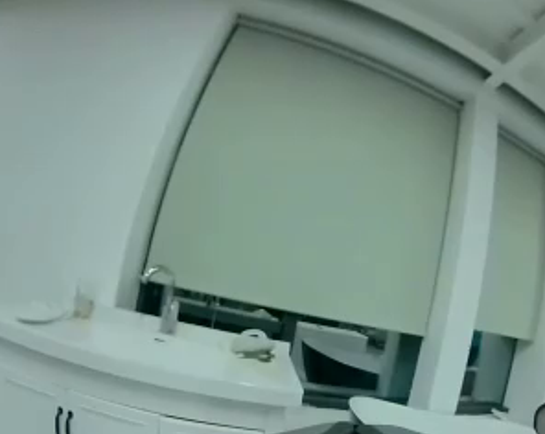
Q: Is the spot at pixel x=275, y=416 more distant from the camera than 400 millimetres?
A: yes
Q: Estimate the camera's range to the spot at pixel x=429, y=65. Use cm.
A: Estimated at 151.3 centimetres.
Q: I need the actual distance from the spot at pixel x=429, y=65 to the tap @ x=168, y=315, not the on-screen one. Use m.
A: Estimated: 1.946 metres.
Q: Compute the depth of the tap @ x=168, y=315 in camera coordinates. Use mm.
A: Maybe 1025 millimetres.
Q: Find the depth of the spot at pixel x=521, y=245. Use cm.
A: 142.8 centimetres from the camera.
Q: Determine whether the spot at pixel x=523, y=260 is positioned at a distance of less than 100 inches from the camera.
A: yes
